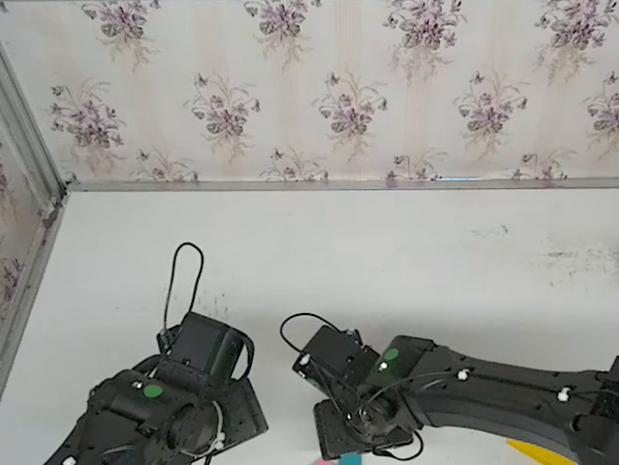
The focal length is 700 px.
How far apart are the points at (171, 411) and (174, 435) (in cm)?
2.2
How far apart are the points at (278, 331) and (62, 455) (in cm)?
27.4
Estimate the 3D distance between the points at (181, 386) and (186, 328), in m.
0.053
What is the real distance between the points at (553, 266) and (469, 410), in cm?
57.9
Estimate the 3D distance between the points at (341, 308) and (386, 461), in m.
0.271
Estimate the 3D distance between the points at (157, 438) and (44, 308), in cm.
60.6
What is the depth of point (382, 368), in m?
0.669
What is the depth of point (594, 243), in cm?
115.2
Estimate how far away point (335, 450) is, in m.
0.799
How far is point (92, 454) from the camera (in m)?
0.522
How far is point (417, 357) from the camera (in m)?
0.658
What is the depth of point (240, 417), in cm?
75.0
